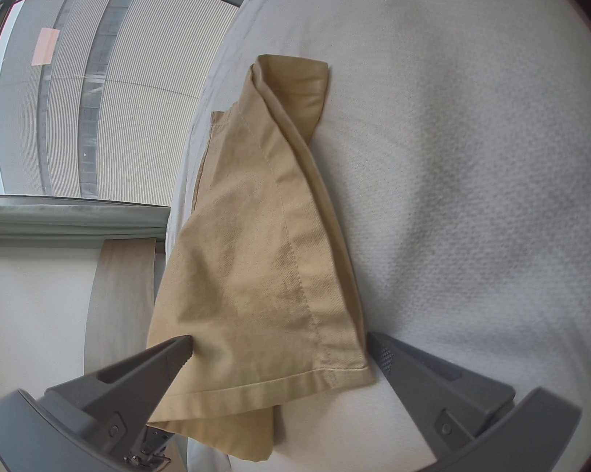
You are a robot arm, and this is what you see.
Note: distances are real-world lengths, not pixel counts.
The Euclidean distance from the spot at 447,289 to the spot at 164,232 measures 148 cm.
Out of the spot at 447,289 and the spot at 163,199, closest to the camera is the spot at 447,289.
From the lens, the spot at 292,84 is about 10 cm away.
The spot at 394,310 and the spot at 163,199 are 143 cm apart.
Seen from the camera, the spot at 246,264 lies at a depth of 10 cm.
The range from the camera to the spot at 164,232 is 116 cm.
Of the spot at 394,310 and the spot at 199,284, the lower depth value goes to the spot at 394,310.
